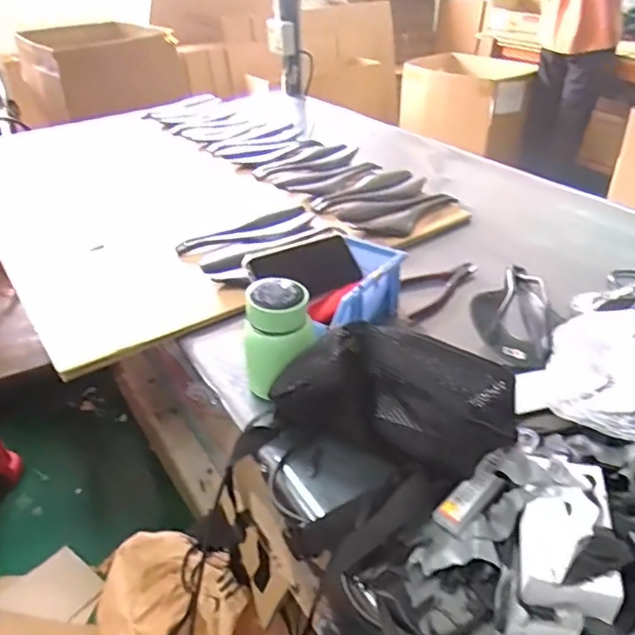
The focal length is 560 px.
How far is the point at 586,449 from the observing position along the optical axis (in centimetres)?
51.1

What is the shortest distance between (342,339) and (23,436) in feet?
5.60

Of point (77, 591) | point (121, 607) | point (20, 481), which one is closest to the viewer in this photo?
point (121, 607)

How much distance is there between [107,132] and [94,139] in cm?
4.4

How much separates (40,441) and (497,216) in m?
1.62

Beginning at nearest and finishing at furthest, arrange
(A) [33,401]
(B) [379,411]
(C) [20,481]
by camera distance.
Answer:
(B) [379,411] → (C) [20,481] → (A) [33,401]

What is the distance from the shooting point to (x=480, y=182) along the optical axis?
1.12 meters

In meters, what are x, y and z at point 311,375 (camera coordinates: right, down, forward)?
(-0.006, 0.054, 0.512)

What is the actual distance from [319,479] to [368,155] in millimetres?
887

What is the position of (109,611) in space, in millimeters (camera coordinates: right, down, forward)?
(-436, 618, 1171)

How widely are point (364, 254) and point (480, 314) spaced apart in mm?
198

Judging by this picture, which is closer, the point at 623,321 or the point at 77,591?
the point at 623,321

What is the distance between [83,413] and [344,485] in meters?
1.67

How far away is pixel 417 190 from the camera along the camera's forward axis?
1059 mm

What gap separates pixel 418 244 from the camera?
925 mm

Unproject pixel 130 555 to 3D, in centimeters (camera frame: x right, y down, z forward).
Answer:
(-39.8, 50.6, 118.8)

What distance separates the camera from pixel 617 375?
1.713 ft

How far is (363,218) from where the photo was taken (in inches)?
38.45

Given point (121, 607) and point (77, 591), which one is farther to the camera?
point (77, 591)

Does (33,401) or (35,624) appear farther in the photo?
(33,401)

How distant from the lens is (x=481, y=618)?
1.348 ft

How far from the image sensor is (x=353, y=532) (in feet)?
1.48

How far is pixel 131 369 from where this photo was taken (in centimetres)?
178.6
